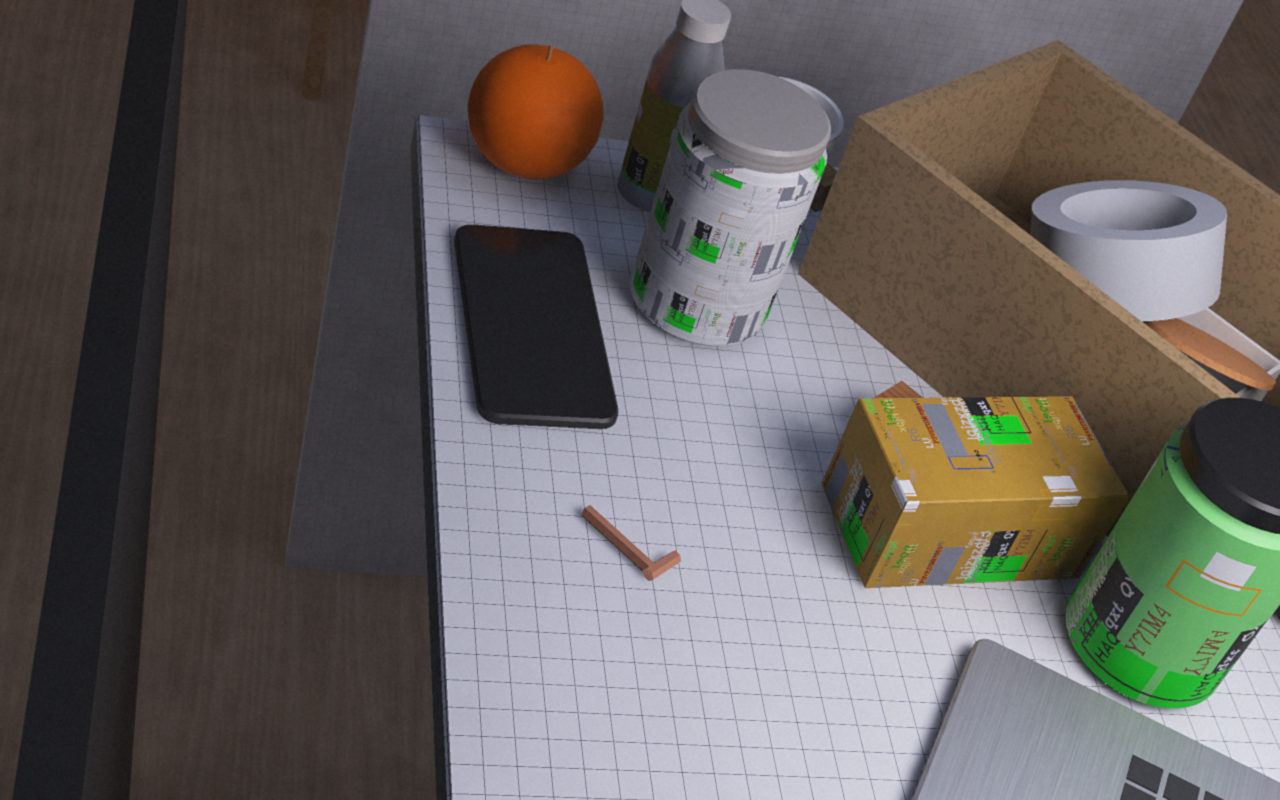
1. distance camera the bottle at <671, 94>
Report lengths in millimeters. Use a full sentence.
The range from the camera to the bottle at <671, 94> is 1059 mm.
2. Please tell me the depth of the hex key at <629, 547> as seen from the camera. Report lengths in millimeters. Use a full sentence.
The hex key at <629, 547> lies at roughly 900 mm from the camera.
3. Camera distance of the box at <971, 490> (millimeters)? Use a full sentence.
In this image, the depth of the box at <971, 490> is roughly 900 mm.
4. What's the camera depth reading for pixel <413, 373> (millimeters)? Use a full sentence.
Pixel <413, 373> has a depth from the camera of 1718 mm.
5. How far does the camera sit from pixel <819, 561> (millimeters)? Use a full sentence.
The picture puts pixel <819, 561> at a depth of 934 mm.
